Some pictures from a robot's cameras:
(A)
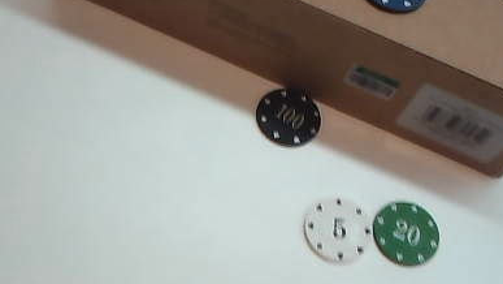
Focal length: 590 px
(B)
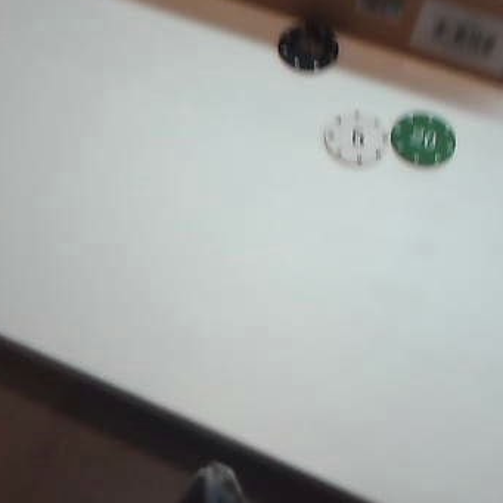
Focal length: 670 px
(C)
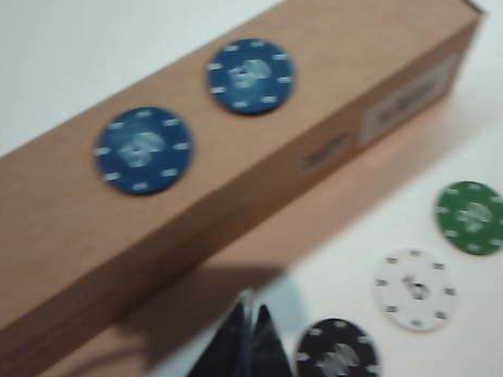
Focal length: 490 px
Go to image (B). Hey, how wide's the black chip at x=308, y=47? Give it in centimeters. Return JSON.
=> {"answer_cm": 3.9}
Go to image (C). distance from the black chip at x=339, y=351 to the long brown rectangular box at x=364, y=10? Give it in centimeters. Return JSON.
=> {"answer_cm": 16.0}
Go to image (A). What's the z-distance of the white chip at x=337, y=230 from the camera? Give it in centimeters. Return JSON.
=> {"answer_cm": 32.4}
